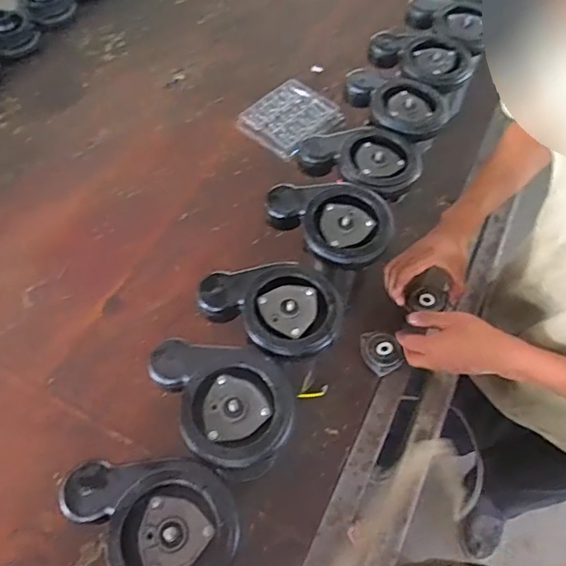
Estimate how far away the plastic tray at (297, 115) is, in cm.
98.6
